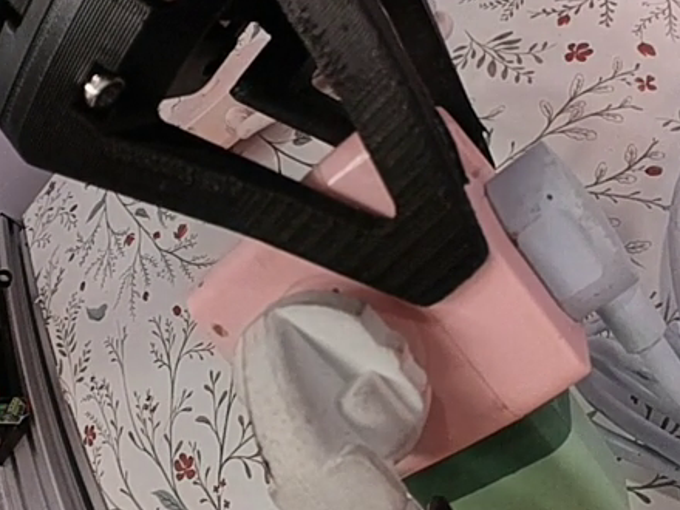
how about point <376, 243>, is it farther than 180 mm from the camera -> No
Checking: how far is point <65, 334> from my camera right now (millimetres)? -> Approximately 365 mm
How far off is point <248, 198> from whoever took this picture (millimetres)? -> Approximately 82 mm
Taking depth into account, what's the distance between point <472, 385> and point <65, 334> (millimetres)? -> Approximately 364 mm
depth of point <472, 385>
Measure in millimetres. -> Approximately 89 mm
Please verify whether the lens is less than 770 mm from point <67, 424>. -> Yes
